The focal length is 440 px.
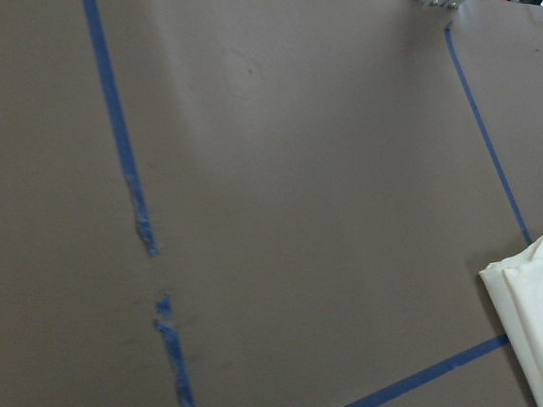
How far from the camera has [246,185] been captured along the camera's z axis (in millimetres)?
347

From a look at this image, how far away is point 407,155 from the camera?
0.435 m

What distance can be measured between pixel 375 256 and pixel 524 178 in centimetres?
25.2

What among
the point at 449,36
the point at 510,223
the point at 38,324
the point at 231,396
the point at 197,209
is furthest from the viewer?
the point at 449,36

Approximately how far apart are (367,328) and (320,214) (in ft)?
0.328

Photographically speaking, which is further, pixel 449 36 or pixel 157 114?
pixel 449 36

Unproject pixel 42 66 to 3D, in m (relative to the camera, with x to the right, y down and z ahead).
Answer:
(-0.160, -0.096, 0.306)

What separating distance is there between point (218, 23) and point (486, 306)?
36.2 centimetres

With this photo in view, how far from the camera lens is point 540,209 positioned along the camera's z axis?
1.649ft

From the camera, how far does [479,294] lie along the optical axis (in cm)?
41.9

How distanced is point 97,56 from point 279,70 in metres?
0.155

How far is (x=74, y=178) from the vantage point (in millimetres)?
293

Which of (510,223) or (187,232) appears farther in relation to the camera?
(510,223)

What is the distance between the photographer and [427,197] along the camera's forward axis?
1.405 feet

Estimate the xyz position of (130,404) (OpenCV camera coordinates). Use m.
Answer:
(-0.086, 0.123, 0.268)

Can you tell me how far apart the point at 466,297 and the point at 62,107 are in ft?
1.241

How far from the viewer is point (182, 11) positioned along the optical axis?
37.0cm

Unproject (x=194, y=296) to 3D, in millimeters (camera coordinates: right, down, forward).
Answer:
(-53, 65, 304)

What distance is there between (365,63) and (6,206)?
34.8cm

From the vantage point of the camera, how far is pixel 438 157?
0.453 m

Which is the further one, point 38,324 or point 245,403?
point 245,403

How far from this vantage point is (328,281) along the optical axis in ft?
1.160

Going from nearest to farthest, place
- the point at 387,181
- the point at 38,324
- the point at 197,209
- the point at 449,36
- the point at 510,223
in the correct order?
the point at 38,324 → the point at 197,209 → the point at 387,181 → the point at 510,223 → the point at 449,36
